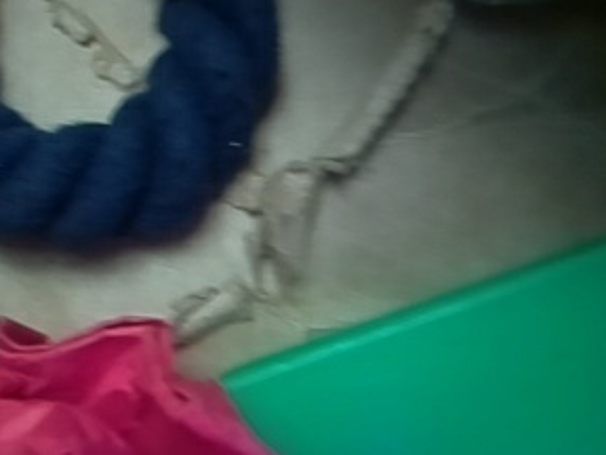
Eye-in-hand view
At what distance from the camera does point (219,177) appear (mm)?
103
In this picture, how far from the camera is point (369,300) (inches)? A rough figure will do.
4
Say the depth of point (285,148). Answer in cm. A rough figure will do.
11
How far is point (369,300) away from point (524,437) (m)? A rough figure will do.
0.03
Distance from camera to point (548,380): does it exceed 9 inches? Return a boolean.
false
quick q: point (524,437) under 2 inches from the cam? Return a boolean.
false
